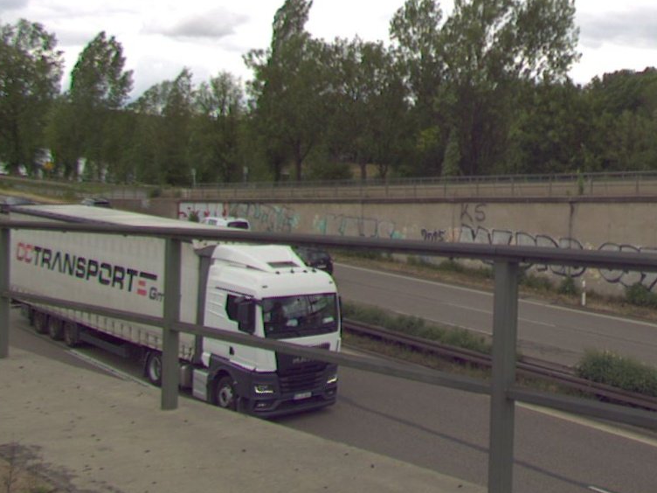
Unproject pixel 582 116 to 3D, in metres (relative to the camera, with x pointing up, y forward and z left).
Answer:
(7.88, 52.85, -15.90)

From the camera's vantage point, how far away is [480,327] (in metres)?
33.8

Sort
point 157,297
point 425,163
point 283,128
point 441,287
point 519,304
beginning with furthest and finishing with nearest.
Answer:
point 425,163 > point 283,128 > point 441,287 > point 519,304 > point 157,297

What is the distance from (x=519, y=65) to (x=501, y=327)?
3335 cm

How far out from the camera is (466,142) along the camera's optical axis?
2633 inches

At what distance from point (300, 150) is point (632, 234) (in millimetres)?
43858

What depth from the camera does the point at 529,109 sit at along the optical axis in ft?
212

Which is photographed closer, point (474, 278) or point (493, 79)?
point (474, 278)

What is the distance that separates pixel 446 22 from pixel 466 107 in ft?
44.6

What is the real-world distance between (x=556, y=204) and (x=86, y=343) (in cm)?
2258

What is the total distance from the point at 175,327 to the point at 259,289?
8.90 ft

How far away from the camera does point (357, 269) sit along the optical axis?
5004 cm

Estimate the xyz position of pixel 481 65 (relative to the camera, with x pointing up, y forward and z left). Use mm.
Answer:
(12507, 60883, -10821)

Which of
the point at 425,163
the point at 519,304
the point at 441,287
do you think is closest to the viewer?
the point at 519,304

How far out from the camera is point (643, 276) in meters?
37.6

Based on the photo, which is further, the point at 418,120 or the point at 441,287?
the point at 418,120

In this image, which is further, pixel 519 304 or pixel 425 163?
pixel 425 163

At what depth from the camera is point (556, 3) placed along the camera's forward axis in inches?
2486

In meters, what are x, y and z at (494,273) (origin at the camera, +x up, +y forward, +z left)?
(-1.39, 44.60, -8.54)

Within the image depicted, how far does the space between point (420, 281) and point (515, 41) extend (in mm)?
27946

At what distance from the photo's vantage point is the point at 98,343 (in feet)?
92.3

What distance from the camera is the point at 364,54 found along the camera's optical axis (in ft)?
226

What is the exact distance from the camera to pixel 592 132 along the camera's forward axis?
52232 millimetres
